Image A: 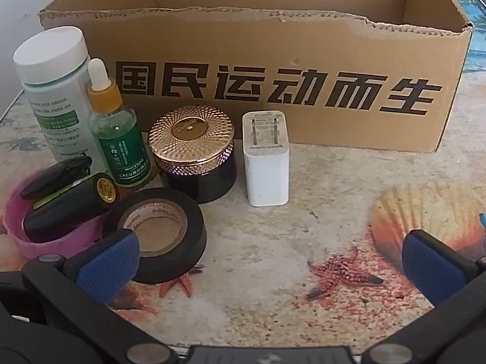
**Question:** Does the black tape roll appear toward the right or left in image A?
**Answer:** left

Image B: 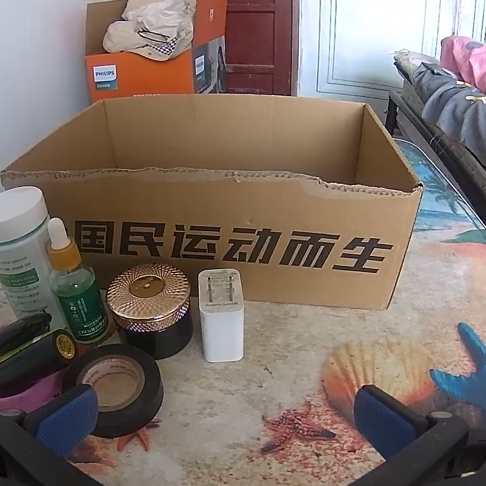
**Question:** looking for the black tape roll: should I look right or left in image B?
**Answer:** left

